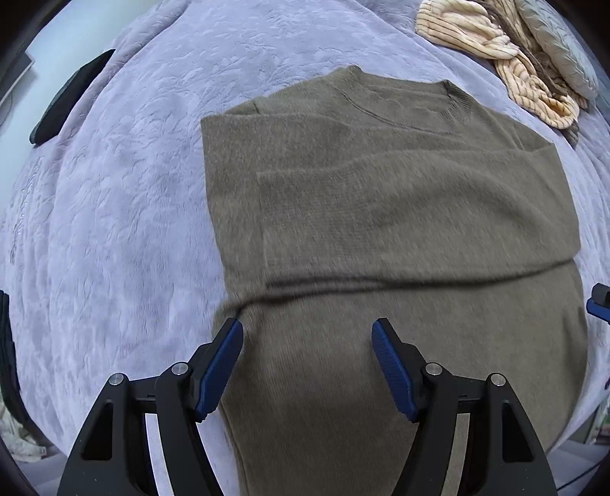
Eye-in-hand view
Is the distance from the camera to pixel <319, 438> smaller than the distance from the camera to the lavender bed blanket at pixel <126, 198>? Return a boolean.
true
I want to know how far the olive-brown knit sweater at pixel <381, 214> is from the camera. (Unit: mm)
154 millimeters
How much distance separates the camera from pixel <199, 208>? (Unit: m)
0.161 meters
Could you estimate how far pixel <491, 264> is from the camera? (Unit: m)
0.142 meters
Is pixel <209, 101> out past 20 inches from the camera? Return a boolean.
false
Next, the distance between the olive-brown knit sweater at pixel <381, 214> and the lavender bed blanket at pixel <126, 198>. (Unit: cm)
22.0 centimeters
